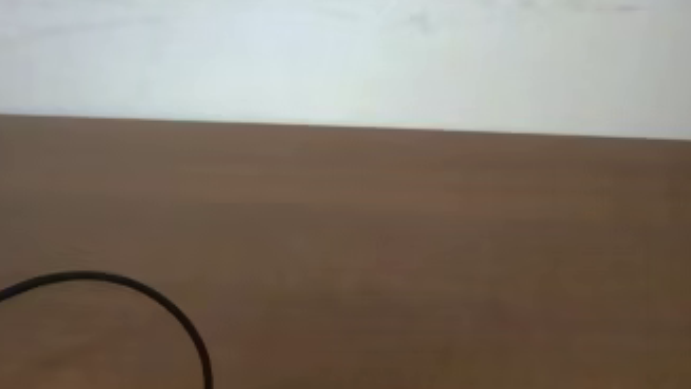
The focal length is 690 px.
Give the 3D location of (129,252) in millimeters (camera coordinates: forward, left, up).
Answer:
(479, 141, -39)

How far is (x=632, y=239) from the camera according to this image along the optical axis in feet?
1.454

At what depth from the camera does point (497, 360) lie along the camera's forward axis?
35.3 cm

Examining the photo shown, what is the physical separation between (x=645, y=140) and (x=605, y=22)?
0.113m

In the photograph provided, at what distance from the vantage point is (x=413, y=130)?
0.629 metres

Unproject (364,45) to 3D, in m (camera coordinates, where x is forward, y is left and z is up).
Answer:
(0.603, -0.019, 0.129)

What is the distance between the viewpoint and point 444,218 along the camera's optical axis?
0.485 meters

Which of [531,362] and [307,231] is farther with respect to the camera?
[307,231]

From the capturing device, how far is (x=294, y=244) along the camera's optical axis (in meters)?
0.471

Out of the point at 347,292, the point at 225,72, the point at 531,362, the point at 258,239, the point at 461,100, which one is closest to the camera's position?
the point at 531,362

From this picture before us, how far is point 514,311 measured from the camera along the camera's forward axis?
388 millimetres

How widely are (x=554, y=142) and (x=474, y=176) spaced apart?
0.096 metres

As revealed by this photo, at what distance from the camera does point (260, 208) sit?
521 mm

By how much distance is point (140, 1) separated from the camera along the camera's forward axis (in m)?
0.634

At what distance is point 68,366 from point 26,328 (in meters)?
0.049

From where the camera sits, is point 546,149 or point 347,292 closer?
point 347,292

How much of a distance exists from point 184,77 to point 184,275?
10.54 inches

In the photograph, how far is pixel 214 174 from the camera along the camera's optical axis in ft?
1.883

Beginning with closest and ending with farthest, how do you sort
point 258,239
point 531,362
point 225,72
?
point 531,362, point 258,239, point 225,72

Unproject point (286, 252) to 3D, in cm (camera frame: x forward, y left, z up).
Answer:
(46.4, 3.7, -3.9)

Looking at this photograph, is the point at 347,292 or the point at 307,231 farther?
the point at 307,231

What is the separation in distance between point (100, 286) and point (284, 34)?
0.278 m

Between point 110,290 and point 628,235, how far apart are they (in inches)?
13.23
